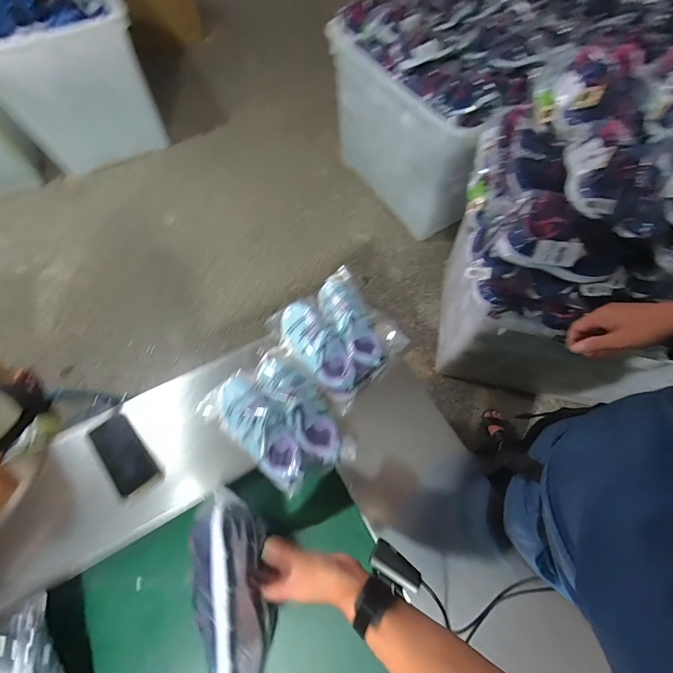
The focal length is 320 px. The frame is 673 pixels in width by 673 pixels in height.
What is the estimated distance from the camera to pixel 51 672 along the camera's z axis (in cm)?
49.6

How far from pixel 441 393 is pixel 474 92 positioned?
1.210 metres

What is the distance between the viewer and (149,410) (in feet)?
2.255

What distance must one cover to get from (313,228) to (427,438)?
1509mm

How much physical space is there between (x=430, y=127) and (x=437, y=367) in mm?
965

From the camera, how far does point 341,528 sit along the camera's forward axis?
0.628 metres

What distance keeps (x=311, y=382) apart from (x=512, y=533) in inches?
16.96

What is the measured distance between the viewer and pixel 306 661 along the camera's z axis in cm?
54.9

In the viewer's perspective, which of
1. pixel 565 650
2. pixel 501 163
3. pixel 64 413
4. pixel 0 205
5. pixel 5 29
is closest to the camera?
pixel 565 650

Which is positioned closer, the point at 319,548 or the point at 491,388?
the point at 319,548

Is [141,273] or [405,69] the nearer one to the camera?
[405,69]

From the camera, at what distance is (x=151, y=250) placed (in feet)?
5.477

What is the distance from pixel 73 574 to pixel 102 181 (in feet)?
6.343

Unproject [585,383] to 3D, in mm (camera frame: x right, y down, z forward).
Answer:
(915, 174, 1191)

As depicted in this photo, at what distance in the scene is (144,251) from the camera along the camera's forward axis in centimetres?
166.6

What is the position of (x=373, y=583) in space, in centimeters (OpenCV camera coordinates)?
(4.8, 31.9, 41.7)

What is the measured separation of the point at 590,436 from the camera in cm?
40.6

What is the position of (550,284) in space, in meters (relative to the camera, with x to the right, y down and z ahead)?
(0.484, -0.118, 0.730)

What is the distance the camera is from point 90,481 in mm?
628

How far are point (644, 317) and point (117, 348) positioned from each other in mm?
1813

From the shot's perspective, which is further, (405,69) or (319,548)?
(405,69)

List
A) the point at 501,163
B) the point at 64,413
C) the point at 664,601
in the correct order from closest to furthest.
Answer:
the point at 664,601 → the point at 501,163 → the point at 64,413

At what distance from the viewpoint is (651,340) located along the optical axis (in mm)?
451
